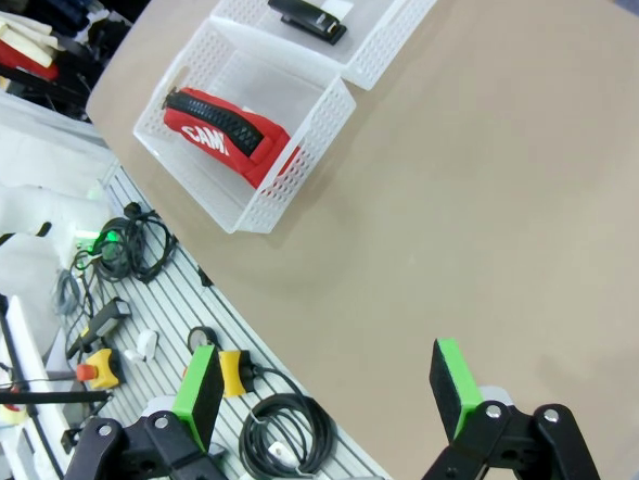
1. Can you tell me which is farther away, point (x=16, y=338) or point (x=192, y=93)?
point (x=16, y=338)
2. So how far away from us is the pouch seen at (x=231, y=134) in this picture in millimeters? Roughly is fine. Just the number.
417
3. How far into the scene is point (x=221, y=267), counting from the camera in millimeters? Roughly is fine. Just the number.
514
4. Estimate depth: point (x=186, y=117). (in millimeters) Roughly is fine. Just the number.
470
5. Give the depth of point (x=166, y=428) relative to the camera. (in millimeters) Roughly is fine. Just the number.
89
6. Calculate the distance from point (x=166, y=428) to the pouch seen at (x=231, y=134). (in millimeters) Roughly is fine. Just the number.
371
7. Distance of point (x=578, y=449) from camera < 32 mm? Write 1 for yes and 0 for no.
0
